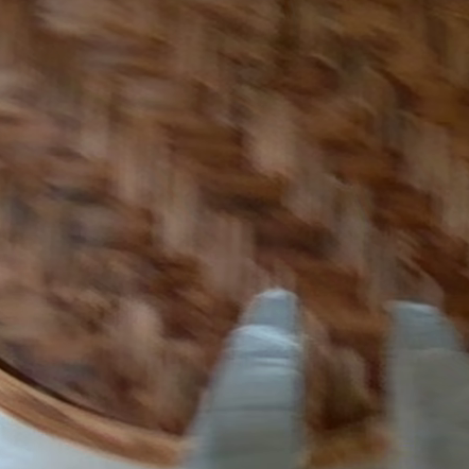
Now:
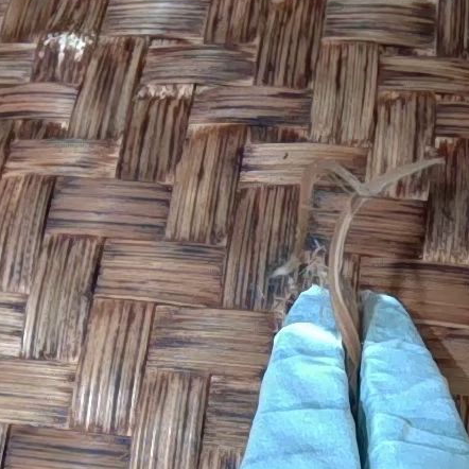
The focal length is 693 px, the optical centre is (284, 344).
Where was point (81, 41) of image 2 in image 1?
out of view
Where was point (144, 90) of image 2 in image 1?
out of view
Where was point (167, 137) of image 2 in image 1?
out of view
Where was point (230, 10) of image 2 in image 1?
out of view
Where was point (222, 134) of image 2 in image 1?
out of view
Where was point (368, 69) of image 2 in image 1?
out of view
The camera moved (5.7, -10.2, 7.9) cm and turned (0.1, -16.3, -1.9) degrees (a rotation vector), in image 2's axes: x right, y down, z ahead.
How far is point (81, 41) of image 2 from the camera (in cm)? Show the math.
Same point in image 1: out of view, so can't triangulate
Depth by eye ≈ 15.4 cm
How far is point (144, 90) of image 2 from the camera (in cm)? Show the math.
Same point in image 1: out of view, so can't triangulate
Depth by eye ≈ 14.9 cm
